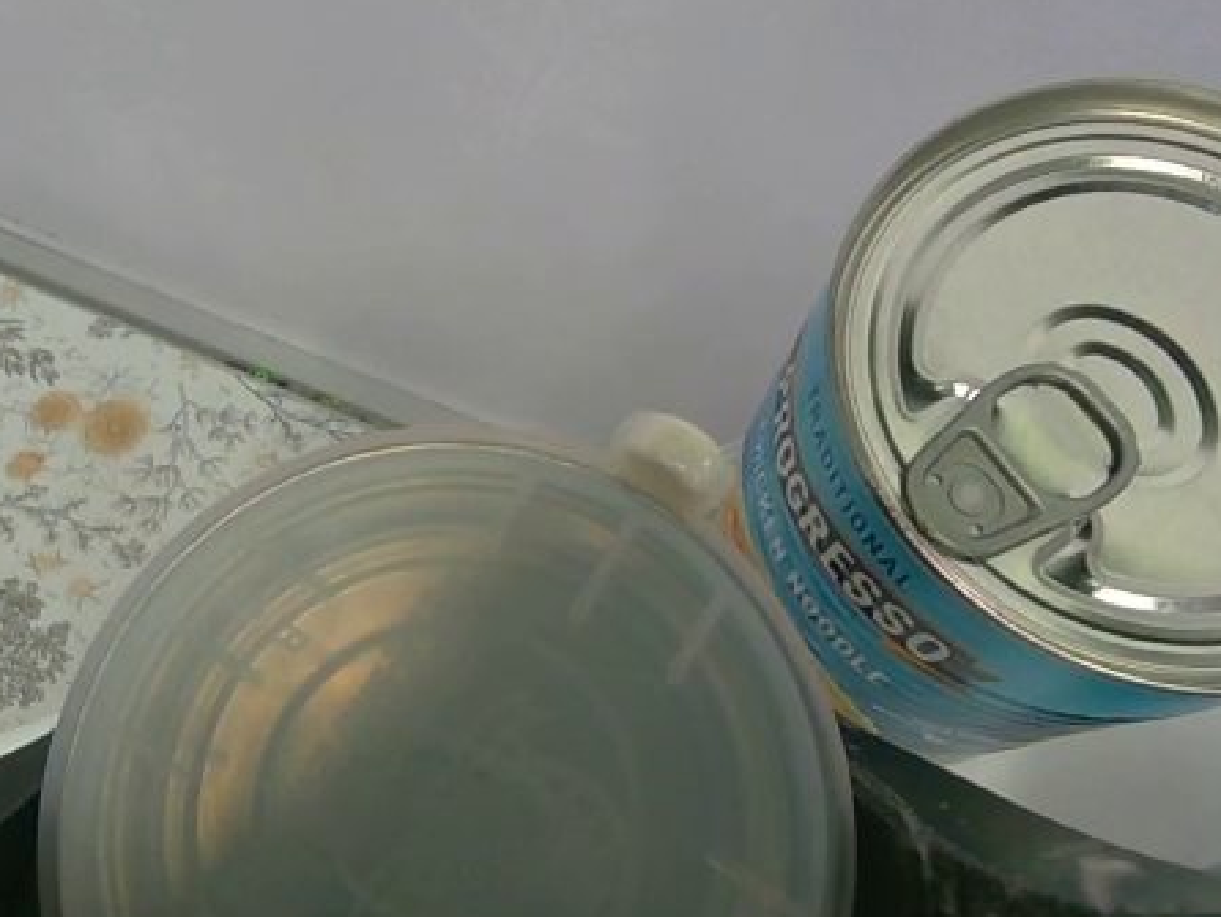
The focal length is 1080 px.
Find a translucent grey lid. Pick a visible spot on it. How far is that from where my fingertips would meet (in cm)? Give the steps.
Where the fingertips would meet: pixel (462, 655), depth ≈ 14.9 cm
Translucent grey lid: pixel (447, 817), depth ≈ 8.2 cm
Forward = object depth − fingertip depth = 8.2 − 14.9 = -6.7 cm
Right of the fingertips ≈ -0.1 cm
Down from the fingertips ≈ 0.4 cm
Straight-line distance = √(forward² + right² + down²) = √((-6.7)² + (-0.1)² + 0.4²) = 6.7 cm
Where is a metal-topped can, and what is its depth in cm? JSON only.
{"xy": [1038, 453], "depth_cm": 13.8}
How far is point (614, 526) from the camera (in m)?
0.09
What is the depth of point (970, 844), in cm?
7.5
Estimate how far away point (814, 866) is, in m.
0.08
